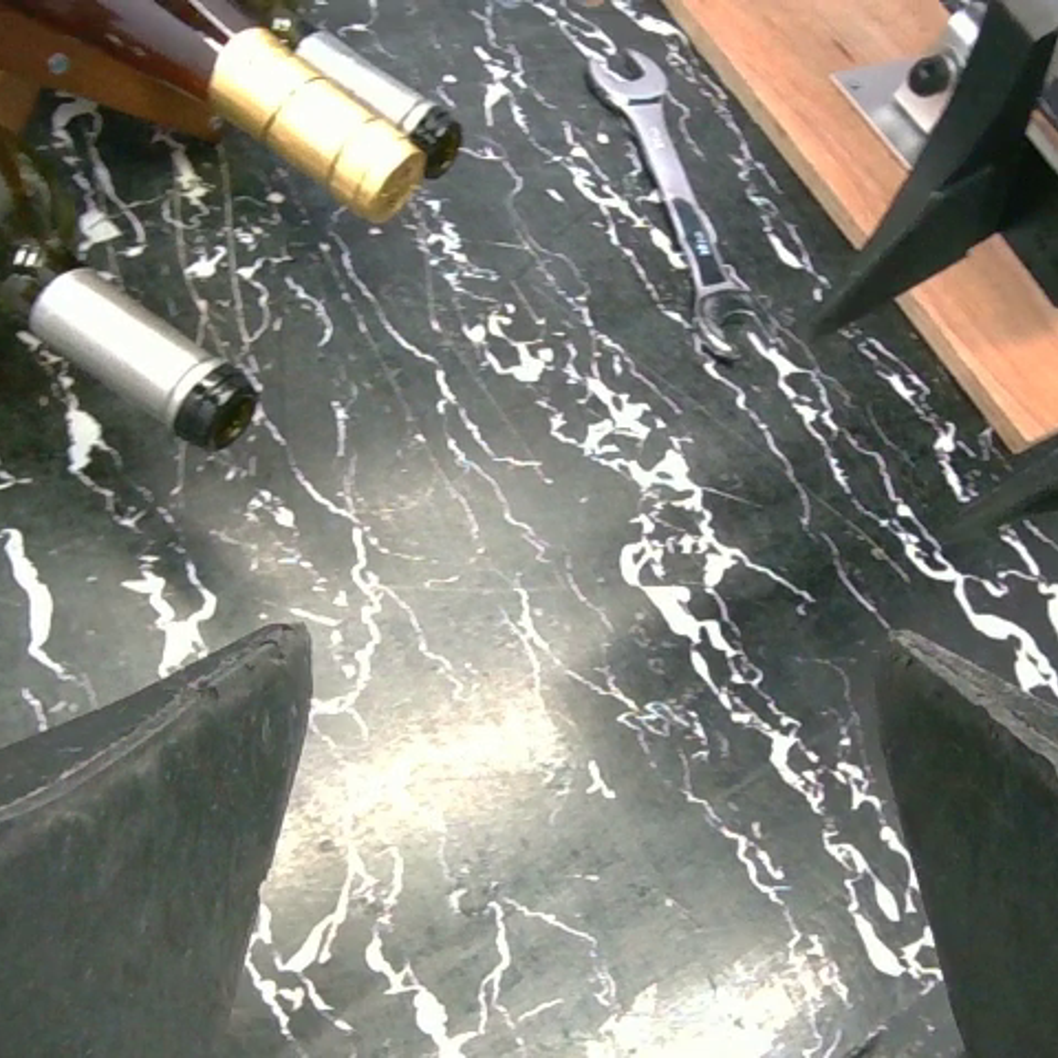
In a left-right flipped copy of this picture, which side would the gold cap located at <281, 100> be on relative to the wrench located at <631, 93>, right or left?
right

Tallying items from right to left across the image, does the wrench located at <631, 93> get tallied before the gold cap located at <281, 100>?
yes

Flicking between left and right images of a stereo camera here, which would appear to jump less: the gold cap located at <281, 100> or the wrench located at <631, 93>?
the wrench

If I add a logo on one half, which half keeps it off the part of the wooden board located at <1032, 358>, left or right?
left

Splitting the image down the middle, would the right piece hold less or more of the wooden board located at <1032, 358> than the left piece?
more

